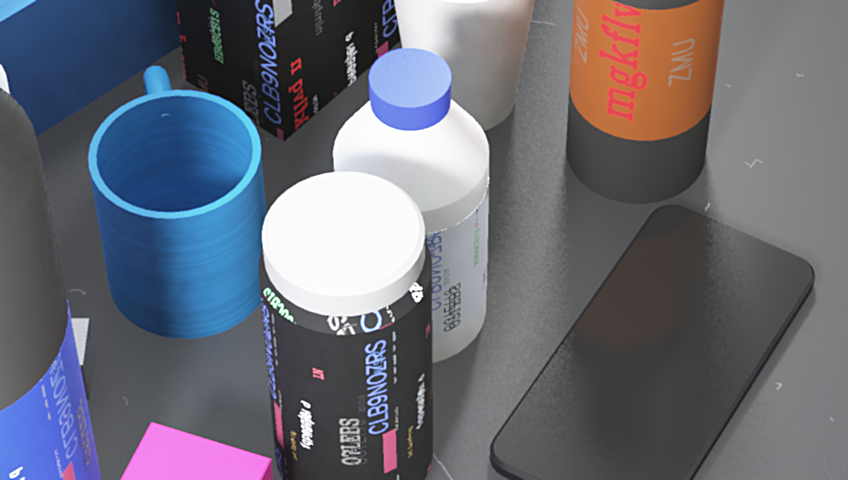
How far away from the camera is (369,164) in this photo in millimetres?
919

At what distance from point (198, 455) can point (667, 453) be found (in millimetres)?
186

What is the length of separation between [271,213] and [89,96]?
0.245 m

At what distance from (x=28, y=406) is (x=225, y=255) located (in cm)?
18.6

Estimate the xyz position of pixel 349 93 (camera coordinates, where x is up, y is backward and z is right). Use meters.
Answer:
(0.064, -1.087, -0.033)

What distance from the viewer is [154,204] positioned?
3.375 feet

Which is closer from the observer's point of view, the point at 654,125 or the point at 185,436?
the point at 185,436

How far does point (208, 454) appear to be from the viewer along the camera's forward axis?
89.1 cm

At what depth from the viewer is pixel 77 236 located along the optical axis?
3.398 ft

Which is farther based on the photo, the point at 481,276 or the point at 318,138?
the point at 318,138

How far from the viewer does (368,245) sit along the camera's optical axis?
2.792 ft

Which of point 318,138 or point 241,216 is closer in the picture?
point 241,216

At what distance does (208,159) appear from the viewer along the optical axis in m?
1.011

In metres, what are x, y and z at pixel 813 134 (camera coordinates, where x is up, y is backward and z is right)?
(0.046, -1.070, 0.168)

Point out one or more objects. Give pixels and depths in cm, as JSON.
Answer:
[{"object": "jar", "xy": [348, 330], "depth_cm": 85.2}]

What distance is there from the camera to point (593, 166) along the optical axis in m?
1.038

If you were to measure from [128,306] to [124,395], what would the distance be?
3.8cm

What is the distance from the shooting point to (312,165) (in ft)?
3.478
